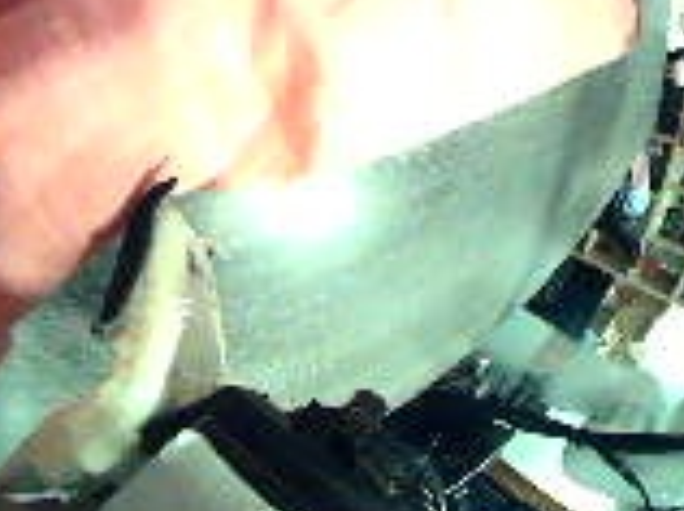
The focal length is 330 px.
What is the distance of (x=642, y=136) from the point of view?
45.4 centimetres

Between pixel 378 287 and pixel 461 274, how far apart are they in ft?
0.251

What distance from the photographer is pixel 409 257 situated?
0.178 meters

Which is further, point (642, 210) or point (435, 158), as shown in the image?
point (642, 210)

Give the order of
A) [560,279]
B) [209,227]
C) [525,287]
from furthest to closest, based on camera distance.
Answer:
[560,279] → [525,287] → [209,227]

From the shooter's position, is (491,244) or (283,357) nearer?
(283,357)

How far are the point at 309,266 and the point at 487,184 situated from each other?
11.8cm

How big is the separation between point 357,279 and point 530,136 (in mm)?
148

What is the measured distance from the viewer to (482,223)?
206 mm

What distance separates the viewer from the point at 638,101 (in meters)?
0.347

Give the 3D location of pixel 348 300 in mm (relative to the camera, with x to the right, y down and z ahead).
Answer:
(3, 23, 171)

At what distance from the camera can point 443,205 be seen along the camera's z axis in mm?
171

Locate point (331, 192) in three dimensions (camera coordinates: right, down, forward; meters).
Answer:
(-0.004, -0.024, 0.128)

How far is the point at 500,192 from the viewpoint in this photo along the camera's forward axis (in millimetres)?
200

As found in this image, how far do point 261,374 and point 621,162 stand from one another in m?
0.552

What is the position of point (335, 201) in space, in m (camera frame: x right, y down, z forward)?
(-0.003, -0.021, 0.131)

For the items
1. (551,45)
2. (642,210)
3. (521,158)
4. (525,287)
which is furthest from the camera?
(642,210)

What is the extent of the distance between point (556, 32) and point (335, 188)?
0.170 metres

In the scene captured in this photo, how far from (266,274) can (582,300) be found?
8.822 feet

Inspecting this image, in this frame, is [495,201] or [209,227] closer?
[209,227]

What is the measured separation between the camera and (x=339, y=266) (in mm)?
153

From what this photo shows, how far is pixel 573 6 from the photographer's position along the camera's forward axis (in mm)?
143

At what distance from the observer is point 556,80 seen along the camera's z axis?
16.3cm
